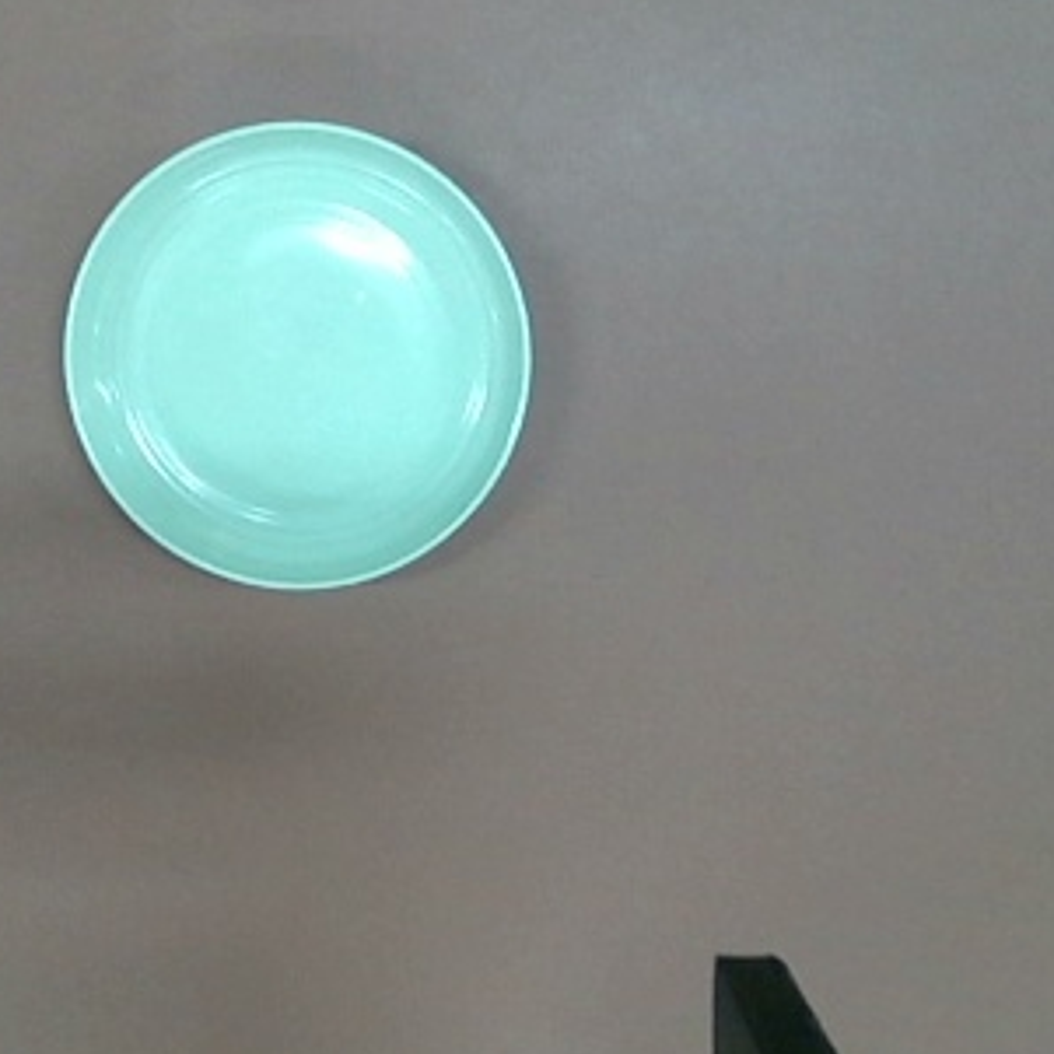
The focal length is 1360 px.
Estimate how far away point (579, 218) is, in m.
0.587
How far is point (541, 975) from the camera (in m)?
0.643
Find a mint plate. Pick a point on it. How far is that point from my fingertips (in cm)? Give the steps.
Where the fingertips would meet: at (314, 985), depth ≈ 16.4 cm
Mint plate: at (295, 362), depth ≈ 59.7 cm
Ahead = object depth - fingertip depth = 59.7 - 16.4 = 43.3 cm
Right of the fingertips ≈ -3.7 cm
Down from the fingertips ≈ -11.7 cm
Total distance = √(ahead² + right² + down²) = √(43.3² + (-3.7)² + (-11.7)²) = 45.0 cm
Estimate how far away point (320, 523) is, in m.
0.604
